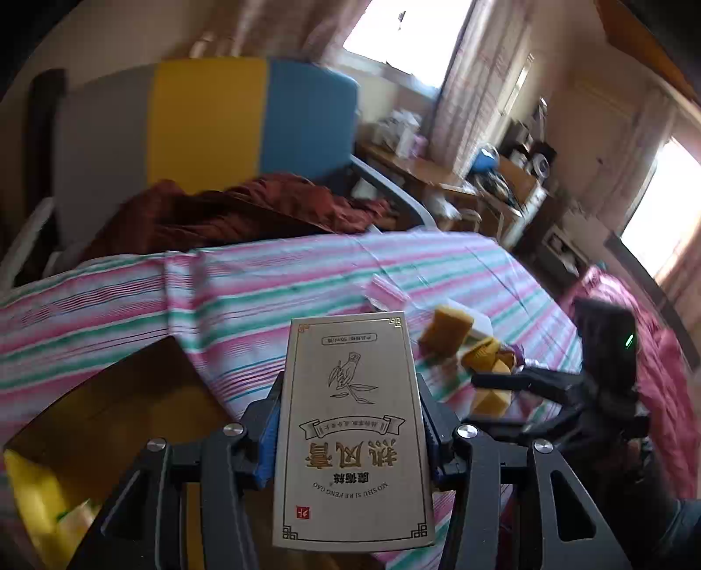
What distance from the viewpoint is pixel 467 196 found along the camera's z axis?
1.12 metres

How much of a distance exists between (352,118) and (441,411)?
109.8cm

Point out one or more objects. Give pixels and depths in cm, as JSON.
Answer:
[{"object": "cream box", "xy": [352, 434], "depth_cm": 8.3}, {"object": "rust-brown garment", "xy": [246, 215], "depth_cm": 49.1}]

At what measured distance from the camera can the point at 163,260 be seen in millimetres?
342

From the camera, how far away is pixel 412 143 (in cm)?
117.0

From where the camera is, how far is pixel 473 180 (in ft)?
5.49

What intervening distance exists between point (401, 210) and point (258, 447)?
2.848 feet

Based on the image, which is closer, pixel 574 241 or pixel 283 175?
pixel 283 175

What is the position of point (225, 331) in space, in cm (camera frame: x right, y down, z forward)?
(-15.0, 3.0, 30.2)

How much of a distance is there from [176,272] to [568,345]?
85.7 centimetres

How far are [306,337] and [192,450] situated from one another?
0.07 meters

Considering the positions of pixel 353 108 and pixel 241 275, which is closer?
pixel 241 275

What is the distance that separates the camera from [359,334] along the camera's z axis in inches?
4.34

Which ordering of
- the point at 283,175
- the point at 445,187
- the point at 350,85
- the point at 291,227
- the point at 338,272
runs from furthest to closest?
the point at 445,187 > the point at 350,85 > the point at 283,175 > the point at 291,227 > the point at 338,272

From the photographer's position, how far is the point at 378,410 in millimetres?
88

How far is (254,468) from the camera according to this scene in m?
0.06

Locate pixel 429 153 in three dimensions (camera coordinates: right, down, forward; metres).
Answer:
(0.498, -0.950, 1.418)

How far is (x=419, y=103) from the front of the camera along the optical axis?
47.61 inches
